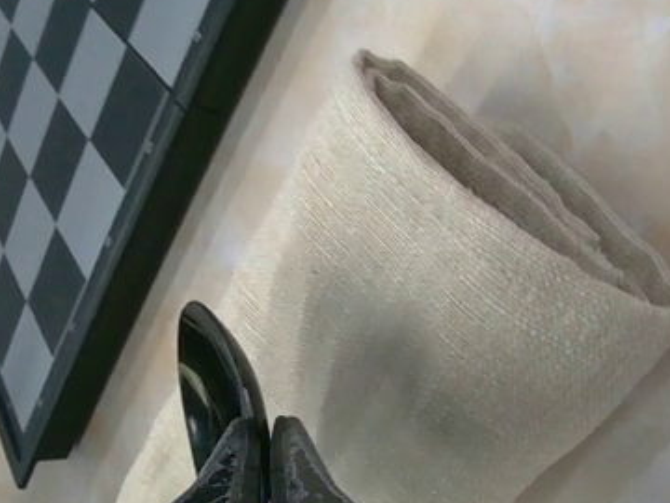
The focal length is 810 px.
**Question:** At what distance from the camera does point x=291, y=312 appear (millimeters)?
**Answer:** It's roughly 170 mm from the lens.

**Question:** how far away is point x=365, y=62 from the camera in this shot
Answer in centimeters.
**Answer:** It's roughly 16.1 cm from the lens.

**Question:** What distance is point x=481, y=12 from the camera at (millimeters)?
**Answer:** Maybe 192 mm.

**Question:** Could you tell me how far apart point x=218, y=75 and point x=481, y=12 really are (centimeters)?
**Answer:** About 8.5 cm apart.

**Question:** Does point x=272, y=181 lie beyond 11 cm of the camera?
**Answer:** Yes

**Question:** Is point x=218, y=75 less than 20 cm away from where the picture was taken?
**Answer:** No

